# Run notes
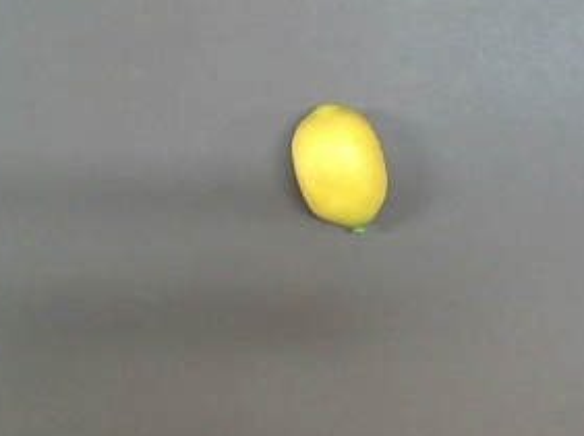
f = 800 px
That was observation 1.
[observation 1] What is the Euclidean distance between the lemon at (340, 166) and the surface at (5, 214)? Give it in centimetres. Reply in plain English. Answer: The vector from the lemon at (340, 166) to the surface at (5, 214) has a length of 26.2 cm.
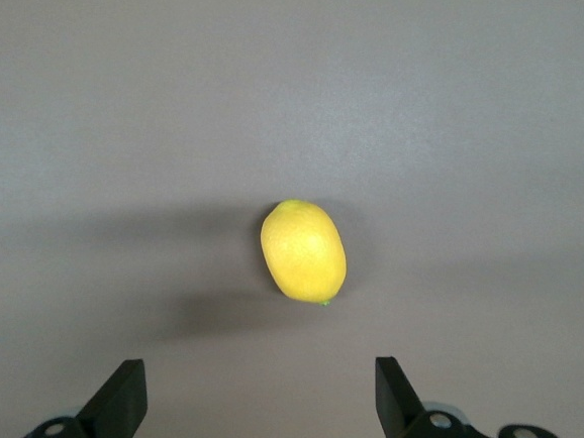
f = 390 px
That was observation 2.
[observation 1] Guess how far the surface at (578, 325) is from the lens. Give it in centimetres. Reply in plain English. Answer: The surface at (578, 325) sits 58.0 cm from the camera.
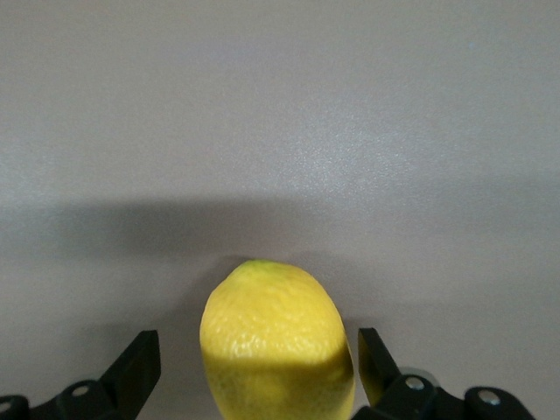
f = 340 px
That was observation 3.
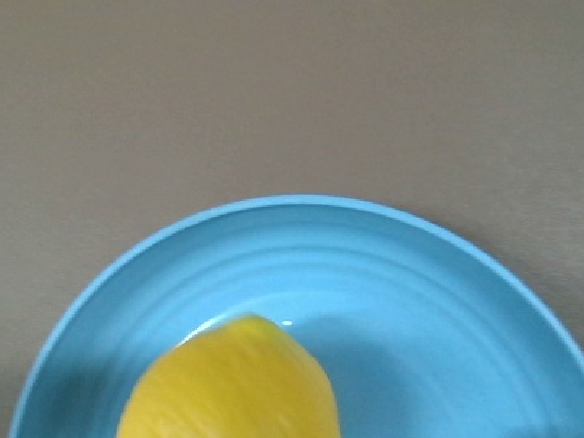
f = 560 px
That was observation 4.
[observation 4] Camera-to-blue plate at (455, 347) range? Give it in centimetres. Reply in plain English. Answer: Seen from the camera, the blue plate at (455, 347) lies at a depth of 16.9 cm.
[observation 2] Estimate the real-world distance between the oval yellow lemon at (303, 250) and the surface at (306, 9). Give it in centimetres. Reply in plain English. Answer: As the crow flies, the oval yellow lemon at (303, 250) to the surface at (306, 9) is 19.3 cm.
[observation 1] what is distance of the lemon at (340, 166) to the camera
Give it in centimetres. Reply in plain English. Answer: The distance from the camera to the lemon at (340, 166) comes out to 53.4 cm.
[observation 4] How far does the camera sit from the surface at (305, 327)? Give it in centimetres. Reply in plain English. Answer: The scene depth at the surface at (305, 327) is 18.3 cm.
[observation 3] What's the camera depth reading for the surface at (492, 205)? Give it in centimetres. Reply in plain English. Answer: From where the picture was taken, the surface at (492, 205) is about 17.7 cm away.
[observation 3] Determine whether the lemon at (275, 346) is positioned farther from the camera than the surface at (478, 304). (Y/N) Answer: N.
